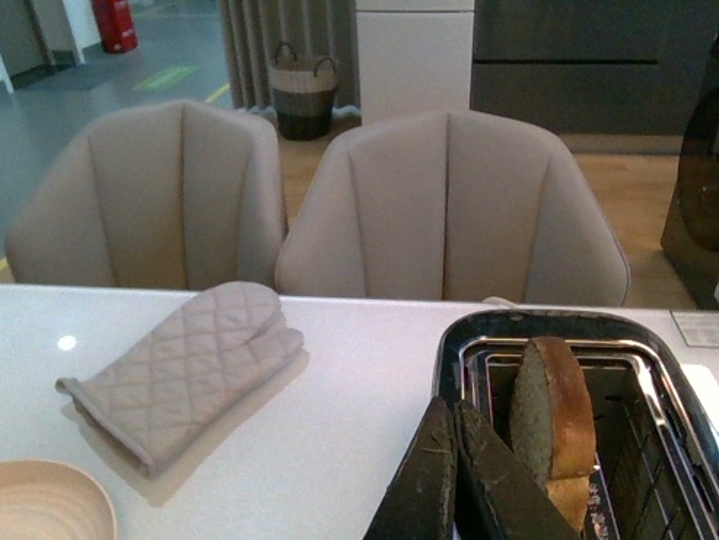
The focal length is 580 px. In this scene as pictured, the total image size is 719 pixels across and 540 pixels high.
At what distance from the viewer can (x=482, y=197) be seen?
0.878 m

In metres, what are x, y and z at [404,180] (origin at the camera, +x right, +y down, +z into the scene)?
(0.069, -0.135, 0.878)

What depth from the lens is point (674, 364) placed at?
0.351m

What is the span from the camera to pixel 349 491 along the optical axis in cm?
51.0

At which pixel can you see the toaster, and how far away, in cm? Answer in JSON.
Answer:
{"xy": [694, 413], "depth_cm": 31.5}

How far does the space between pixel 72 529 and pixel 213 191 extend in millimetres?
578

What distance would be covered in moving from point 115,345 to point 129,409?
166 mm

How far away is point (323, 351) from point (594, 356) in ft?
1.218

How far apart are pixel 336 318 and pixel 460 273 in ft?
0.869

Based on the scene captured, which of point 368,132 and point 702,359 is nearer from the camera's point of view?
point 702,359

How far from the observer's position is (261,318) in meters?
0.691

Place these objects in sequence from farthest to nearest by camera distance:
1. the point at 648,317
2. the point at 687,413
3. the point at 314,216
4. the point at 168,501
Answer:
1. the point at 314,216
2. the point at 648,317
3. the point at 168,501
4. the point at 687,413

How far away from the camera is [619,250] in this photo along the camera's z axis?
0.798 metres

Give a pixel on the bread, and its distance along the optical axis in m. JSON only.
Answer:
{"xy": [554, 422], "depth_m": 0.257}

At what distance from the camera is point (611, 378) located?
36.3 centimetres

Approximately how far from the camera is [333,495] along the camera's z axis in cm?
50.7

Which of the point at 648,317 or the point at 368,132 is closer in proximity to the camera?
the point at 648,317

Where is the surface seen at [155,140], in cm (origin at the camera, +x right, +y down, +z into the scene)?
(-33.0, -20.9, 97.4)

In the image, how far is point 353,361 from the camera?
66.0 centimetres
